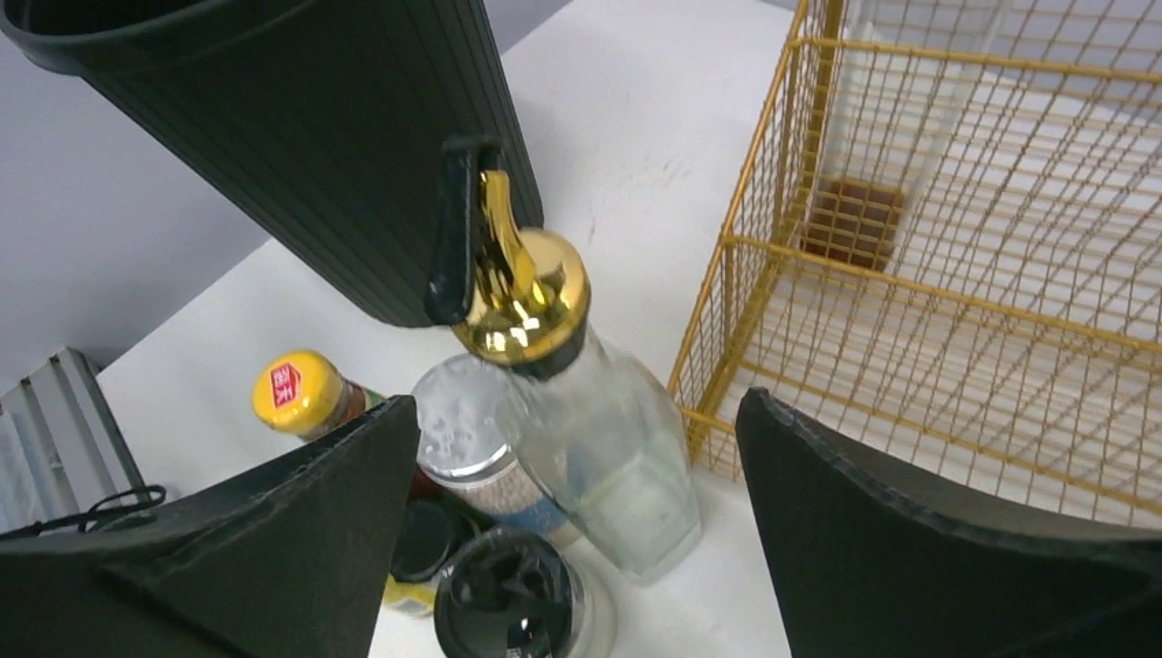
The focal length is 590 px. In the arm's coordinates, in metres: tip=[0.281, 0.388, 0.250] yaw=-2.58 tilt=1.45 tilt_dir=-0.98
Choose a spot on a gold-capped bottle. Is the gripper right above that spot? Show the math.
Gold-capped bottle: at (591, 421)
Where the gripper would land: (613, 468)
Offset right in the image ≈ -0.002 m
Offset up in the image ≈ 0.007 m
Image right, in the arm's axes = (cos(yaw), sin(yaw)) = (cos(-2.58), sin(-2.58)) = (-0.846, -0.533)
Image up, in the arm's axes = (-sin(yaw), cos(yaw)) = (0.533, -0.846)
Move = offset right * image right + offset up * image up = -0.002 * (-0.846, -0.533) + 0.007 * (0.533, -0.846) = (0.005, -0.005) m
Target = tip + move = (0.281, 0.388) + (0.005, -0.005) = (0.286, 0.383) m
Distance to move = sqrt(0.005^2 + (-0.005)^2) = 0.007 m
Lined up (within 0.02 m)? 0.007 < 0.02, so yes
